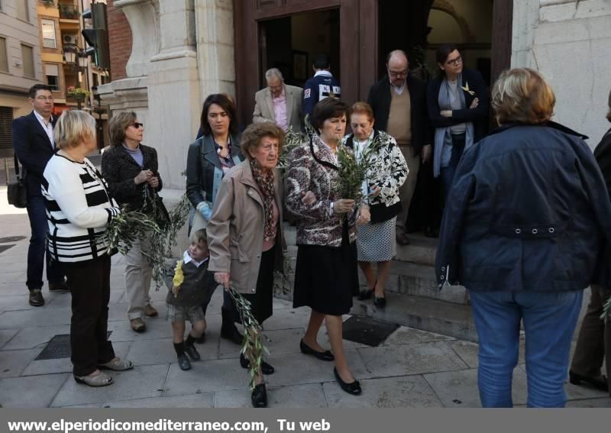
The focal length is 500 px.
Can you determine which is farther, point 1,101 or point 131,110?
point 1,101

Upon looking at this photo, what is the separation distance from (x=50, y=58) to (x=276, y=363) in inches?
1954

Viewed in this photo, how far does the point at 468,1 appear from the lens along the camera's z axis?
457 inches

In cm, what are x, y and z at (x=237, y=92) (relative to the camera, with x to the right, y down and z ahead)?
(-96, -175, 709)

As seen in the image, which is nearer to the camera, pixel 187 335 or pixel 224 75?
pixel 187 335

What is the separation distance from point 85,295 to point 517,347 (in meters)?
2.78

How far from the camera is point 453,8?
11.7 meters

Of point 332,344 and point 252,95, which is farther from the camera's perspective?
point 252,95

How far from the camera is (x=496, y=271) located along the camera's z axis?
2.40 meters

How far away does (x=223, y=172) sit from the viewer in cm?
411

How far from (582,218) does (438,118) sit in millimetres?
2750

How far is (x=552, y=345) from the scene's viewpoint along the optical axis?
7.88 ft

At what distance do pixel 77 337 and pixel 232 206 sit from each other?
150 centimetres

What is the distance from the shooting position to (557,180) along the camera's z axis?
7.44ft

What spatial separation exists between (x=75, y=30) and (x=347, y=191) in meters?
54.7

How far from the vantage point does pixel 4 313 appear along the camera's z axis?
5238 millimetres

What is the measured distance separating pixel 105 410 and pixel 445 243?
7.93 feet

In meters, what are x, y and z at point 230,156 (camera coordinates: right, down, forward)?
(-0.63, -0.51, 4.21)

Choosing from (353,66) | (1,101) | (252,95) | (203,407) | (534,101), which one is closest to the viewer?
(534,101)

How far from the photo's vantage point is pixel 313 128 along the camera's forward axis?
3.56m

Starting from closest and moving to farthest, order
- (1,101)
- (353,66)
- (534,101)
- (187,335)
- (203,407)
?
(534,101), (203,407), (187,335), (353,66), (1,101)

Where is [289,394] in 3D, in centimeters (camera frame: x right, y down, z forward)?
(-11, 123, 346)

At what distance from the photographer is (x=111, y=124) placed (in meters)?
4.54
